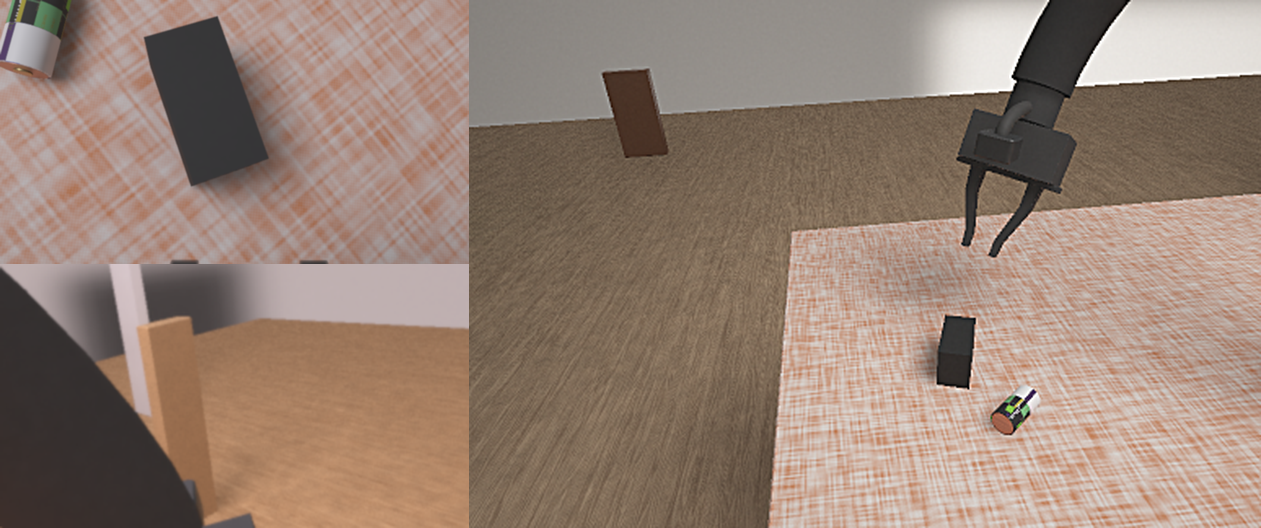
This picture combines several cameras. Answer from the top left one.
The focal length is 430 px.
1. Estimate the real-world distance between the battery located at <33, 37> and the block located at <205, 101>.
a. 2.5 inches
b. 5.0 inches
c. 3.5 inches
c
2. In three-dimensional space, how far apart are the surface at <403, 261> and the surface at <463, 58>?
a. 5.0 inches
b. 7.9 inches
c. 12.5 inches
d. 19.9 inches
a
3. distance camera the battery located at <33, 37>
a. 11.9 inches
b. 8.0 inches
b
